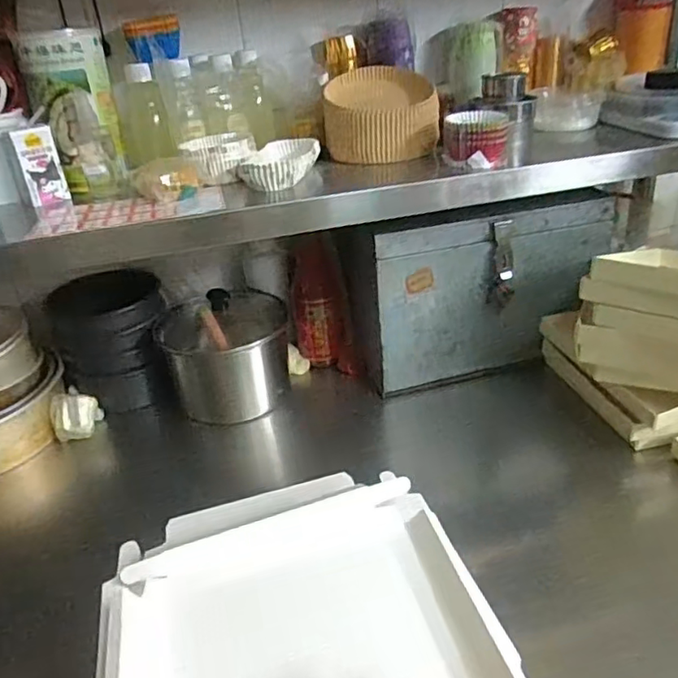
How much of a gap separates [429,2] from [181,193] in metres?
0.487

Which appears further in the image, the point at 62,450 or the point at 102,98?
the point at 62,450

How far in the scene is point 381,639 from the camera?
1.705 ft

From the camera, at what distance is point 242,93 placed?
811mm

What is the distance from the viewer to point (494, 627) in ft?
1.639

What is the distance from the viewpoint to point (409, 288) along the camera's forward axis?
77.9 centimetres

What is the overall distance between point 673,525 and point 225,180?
0.659 metres

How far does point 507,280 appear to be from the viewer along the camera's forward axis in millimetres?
806

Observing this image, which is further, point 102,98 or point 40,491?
point 40,491

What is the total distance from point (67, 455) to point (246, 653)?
1.452 ft

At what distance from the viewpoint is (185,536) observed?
0.630 metres

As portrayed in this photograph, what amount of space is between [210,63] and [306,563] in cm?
62.1

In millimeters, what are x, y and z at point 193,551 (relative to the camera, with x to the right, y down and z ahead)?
(-150, 220, 610)

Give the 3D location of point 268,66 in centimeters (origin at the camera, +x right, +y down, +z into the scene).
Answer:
(-9.6, -37.1, 80.3)

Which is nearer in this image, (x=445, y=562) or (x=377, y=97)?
(x=445, y=562)

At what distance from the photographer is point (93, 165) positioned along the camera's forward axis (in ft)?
2.400

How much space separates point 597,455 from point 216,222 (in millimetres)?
635

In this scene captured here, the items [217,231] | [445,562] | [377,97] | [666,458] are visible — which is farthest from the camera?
[217,231]

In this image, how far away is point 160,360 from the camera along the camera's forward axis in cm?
86.5

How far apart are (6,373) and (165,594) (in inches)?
17.09

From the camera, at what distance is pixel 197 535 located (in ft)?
2.081

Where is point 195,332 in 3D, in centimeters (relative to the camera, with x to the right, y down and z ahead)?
(-21.8, -0.9, 89.7)

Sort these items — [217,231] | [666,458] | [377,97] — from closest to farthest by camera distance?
1. [666,458]
2. [377,97]
3. [217,231]
